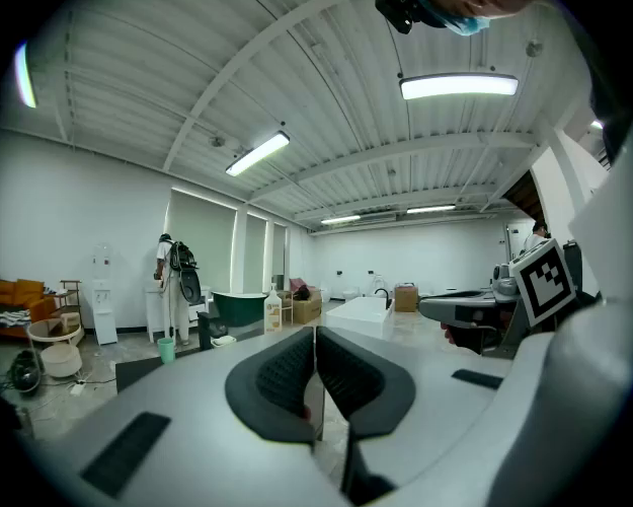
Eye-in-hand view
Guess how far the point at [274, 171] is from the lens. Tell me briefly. I'd say 2.82 meters.
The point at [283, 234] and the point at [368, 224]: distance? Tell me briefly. Just about 2.99 meters.
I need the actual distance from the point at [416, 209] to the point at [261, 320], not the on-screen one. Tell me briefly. About 4.81 meters, straight-line.
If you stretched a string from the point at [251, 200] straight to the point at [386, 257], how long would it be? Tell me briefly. roughly 4.53 meters
